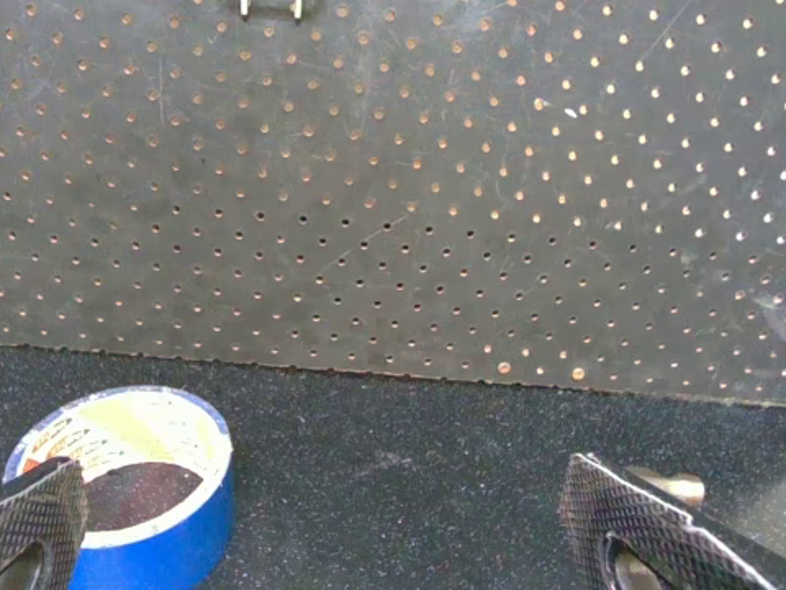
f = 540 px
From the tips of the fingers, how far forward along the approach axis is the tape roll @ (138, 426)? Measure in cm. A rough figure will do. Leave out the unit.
14
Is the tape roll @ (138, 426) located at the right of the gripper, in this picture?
No
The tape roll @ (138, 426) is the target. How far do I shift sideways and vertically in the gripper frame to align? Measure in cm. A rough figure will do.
10 left, 11 down
